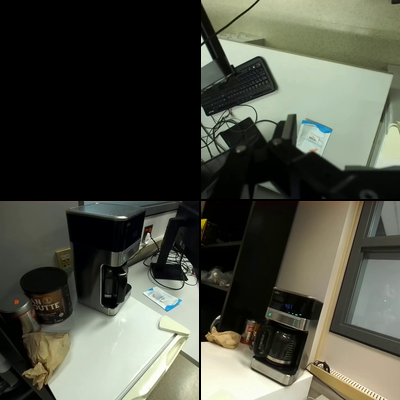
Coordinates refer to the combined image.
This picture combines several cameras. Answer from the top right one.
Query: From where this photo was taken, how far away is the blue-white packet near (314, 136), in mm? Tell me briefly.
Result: Relative to the camera, the blue-white packet near (314, 136) sits at a depth of 928 millimetres.
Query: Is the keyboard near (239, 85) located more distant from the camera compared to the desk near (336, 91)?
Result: yes
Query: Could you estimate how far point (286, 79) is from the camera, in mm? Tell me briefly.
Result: The depth of point (286, 79) is 892 millimetres.
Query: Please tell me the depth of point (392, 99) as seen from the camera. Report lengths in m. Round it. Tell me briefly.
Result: From where the picture was taken, point (392, 99) is about 0.78 metres away.
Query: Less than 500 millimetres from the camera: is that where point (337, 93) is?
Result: no
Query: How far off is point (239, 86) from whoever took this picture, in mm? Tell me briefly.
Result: The depth of point (239, 86) is 997 millimetres.
